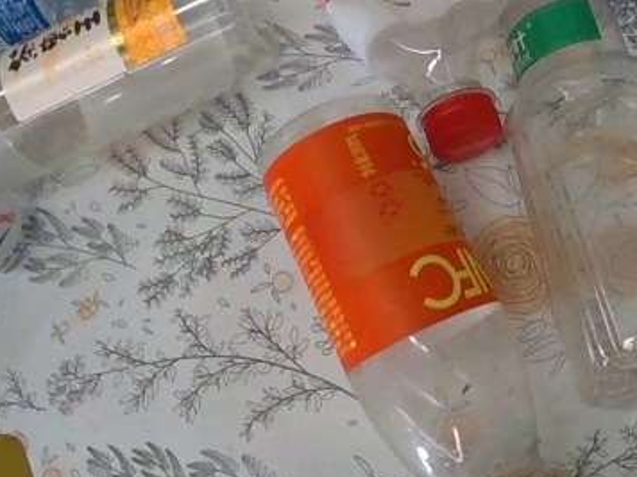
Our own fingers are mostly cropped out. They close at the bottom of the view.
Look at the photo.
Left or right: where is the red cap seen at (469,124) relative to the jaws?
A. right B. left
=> A.
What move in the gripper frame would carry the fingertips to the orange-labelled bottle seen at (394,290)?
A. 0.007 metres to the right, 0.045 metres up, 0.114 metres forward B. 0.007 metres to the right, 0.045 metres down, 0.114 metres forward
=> B.
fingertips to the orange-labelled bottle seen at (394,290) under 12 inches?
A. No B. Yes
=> B.
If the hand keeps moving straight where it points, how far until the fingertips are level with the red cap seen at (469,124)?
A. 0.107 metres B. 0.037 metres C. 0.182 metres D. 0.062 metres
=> C.
